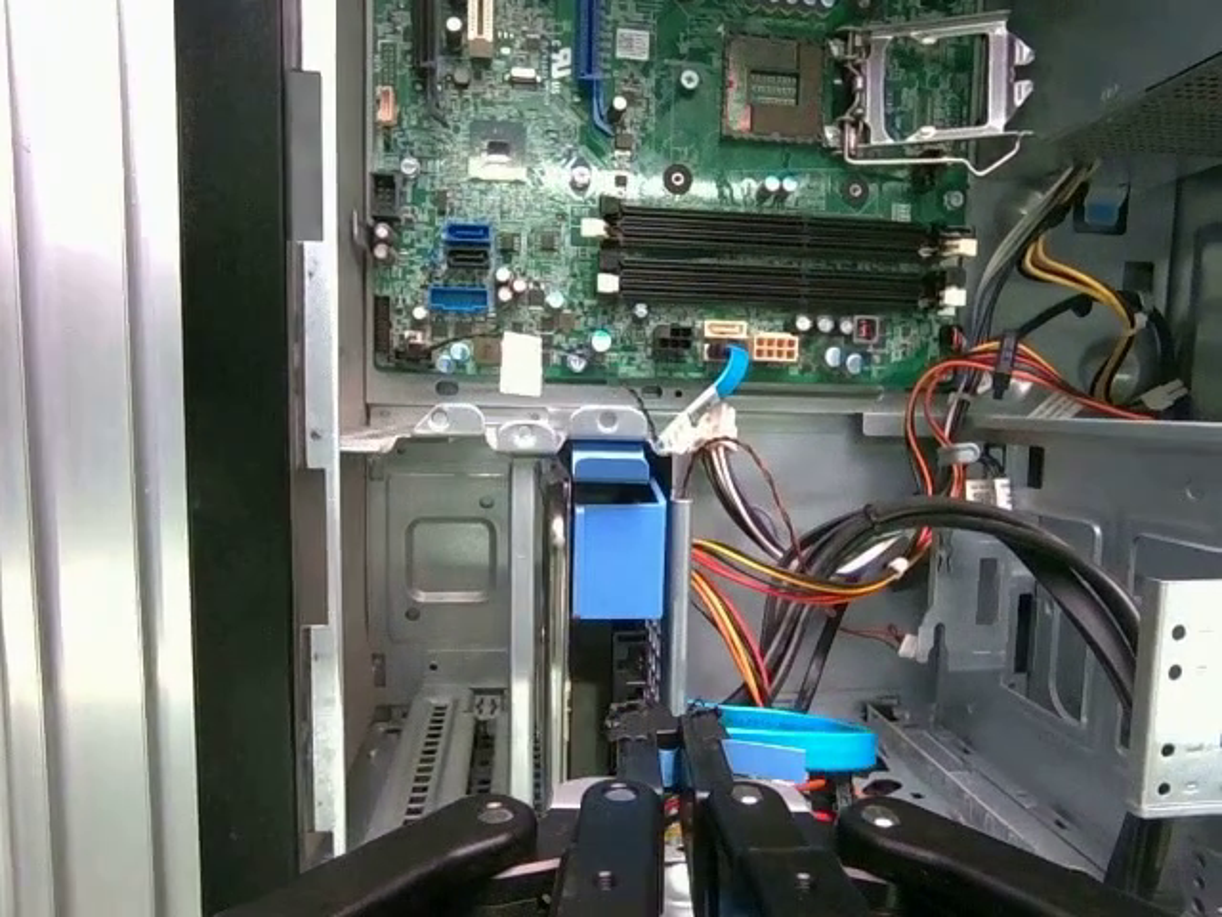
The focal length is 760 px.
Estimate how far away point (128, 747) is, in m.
0.310
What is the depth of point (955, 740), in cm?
32.1
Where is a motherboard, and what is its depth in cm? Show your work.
Pixel: (613, 180)
Endpoints: (369, 193), (965, 193)
Apparent size = 965 − 369 = 596 px
Real size ≈ 24.2 cm
Depth = focal length × real size ÷ apparent size = 760 × 24.2 ÷ 596 = 30.9 cm
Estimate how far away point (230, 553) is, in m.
0.143
